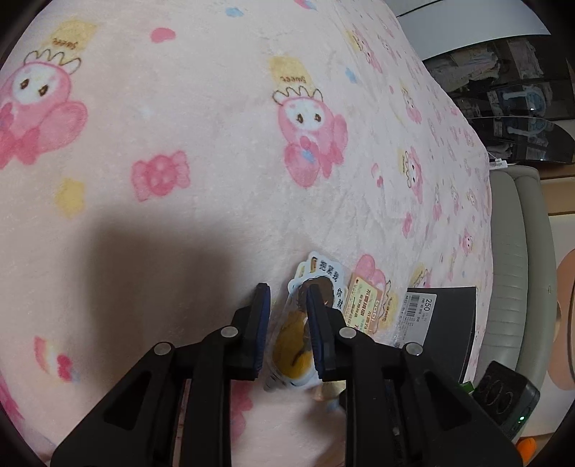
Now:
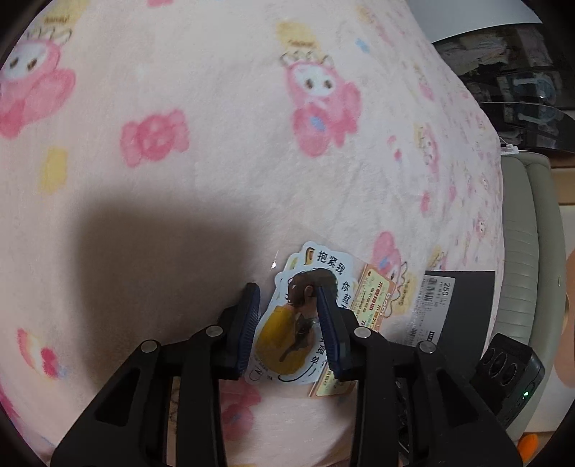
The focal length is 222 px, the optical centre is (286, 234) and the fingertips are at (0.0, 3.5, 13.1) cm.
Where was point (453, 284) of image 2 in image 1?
[434, 300]
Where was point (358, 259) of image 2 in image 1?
[342, 278]
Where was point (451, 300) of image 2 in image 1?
[433, 315]
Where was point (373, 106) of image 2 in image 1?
[358, 136]
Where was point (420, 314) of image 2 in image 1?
[403, 328]
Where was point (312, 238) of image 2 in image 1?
[302, 262]
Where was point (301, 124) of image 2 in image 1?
[292, 158]
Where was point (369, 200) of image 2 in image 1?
[352, 227]
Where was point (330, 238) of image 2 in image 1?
[317, 262]
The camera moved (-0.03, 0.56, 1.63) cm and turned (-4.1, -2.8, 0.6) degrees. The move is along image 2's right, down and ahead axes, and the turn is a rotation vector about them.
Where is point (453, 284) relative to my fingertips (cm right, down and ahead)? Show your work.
In image 1: (434, 300)
Lens distortion: too large to triangulate
Depth: about 21.0 cm
Right of the camera: about 20.6 cm
Down from the camera: about 6.2 cm
From the fingertips = (right, down, depth) - fingertips = (20.6, 6.2, 21.0) - (0.0, 3.5, 13.1) = (20.6, 2.7, 7.9) cm
Between the fingers? no
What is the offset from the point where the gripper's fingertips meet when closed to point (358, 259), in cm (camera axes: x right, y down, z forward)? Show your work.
In image 1: (342, 278)
Lens distortion: small
With the camera's turn undone = (342, 278) rotated by (4.1, 2.8, -0.6) degrees = (353, 262)
Shift in x = 353 - 358 = -5 px, too small to triangulate
Depth: about 14.7 cm
Right of the camera: about 5.0 cm
Down from the camera: about 1.7 cm
From the fingertips = (right, down, depth) - fingertips = (5.0, 1.7, 14.7) - (0.0, 3.5, 13.1) = (5.0, -1.8, 1.6) cm
Between the fingers? no
